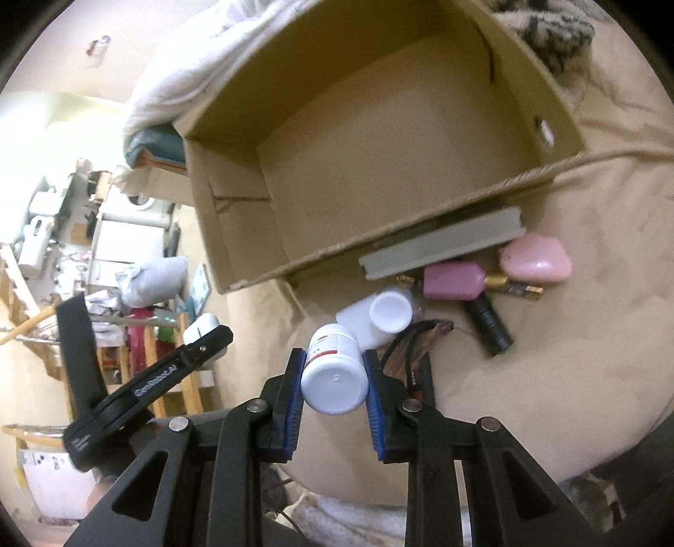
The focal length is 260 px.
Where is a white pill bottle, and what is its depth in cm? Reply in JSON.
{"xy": [335, 384], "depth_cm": 9.2}
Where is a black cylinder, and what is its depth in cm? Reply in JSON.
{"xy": [495, 335], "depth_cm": 15.0}
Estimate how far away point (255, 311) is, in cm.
33.1
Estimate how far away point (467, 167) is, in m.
0.171
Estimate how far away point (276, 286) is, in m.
0.303
